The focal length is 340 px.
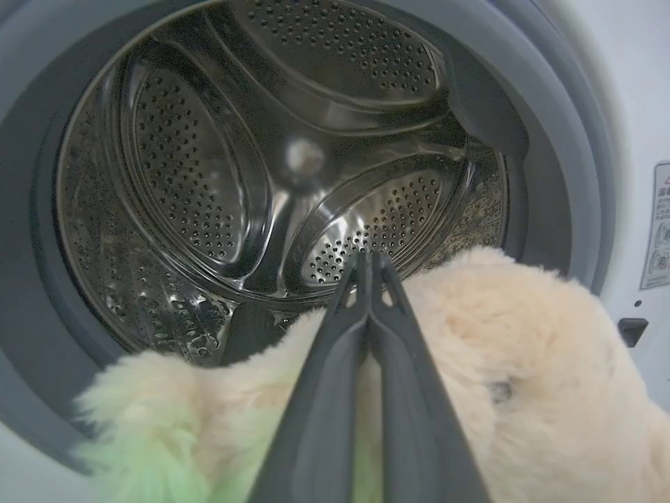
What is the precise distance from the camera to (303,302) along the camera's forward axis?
0.635 metres

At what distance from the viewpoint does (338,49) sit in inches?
18.29

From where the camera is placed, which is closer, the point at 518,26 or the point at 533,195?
the point at 518,26

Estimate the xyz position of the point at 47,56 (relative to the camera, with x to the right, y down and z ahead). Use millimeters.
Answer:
(-98, -67, 122)

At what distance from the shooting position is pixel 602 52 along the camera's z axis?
0.127 m

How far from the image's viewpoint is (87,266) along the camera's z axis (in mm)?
271

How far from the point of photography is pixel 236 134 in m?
0.504

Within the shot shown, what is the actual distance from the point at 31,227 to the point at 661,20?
0.322 metres

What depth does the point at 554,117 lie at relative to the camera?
0.445ft

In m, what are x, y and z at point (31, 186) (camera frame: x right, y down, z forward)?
(-0.159, -0.034, 0.193)

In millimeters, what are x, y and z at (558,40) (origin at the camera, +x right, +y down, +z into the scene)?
(89, -85, 124)

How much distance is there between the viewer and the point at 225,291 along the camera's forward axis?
1.978 ft

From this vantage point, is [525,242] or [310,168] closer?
[525,242]

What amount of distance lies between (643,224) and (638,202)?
1.6cm

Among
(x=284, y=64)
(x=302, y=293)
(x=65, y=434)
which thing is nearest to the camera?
(x=65, y=434)

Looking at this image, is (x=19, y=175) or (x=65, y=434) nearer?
(x=19, y=175)

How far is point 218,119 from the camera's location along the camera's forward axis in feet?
1.612

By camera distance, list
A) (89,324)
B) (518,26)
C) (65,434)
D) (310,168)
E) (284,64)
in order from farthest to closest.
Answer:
1. (310,168)
2. (284,64)
3. (89,324)
4. (65,434)
5. (518,26)

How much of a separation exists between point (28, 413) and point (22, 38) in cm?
18.1

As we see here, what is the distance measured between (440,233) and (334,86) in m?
0.293

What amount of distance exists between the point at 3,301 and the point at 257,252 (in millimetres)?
417

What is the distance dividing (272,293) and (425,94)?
1.358 ft

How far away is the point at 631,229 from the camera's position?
0.549 feet
